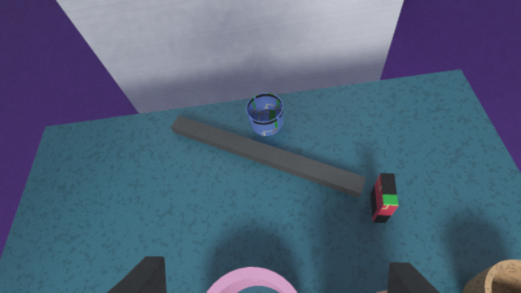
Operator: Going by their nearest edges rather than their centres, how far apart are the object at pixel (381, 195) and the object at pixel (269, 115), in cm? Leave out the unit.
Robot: 13
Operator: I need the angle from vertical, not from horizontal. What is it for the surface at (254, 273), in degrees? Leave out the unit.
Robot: 90
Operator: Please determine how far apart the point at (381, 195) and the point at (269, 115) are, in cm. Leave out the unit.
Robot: 18
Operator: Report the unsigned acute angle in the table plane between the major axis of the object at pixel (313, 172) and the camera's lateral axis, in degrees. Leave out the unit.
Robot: 25
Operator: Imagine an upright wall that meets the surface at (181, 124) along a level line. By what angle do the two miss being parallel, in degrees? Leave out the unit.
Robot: 90
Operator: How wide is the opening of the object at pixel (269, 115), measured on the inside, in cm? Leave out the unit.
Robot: 4
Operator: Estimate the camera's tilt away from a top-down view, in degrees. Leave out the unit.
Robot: 32
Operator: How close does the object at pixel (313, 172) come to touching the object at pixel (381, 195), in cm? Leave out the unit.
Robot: 1
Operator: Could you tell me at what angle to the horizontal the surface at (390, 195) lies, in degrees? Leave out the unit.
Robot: 0
